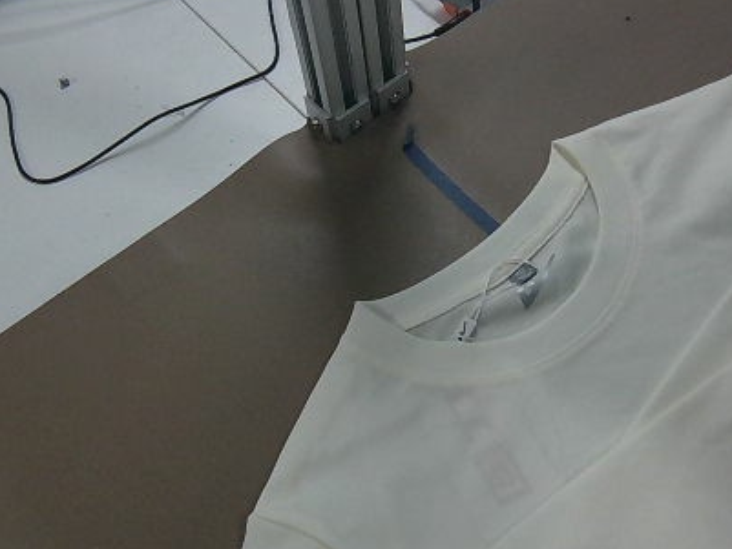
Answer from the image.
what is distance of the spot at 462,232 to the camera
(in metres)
0.515
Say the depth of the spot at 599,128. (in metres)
0.542
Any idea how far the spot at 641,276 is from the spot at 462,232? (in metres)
0.107
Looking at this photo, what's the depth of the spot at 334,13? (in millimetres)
473
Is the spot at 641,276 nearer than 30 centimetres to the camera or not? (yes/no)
no
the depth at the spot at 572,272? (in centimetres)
49.3
